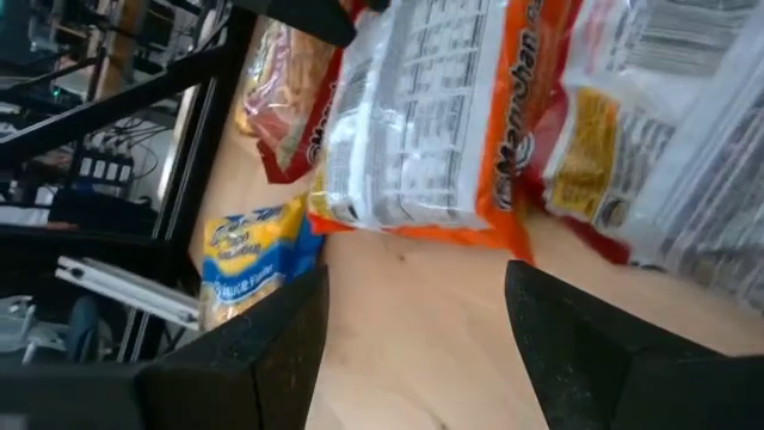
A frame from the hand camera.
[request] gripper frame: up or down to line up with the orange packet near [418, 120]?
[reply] Up.
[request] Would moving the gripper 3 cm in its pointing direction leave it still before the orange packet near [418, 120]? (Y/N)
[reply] Y.
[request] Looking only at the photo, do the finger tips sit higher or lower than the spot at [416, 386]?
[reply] Higher.
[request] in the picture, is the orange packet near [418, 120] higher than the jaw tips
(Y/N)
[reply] Y.
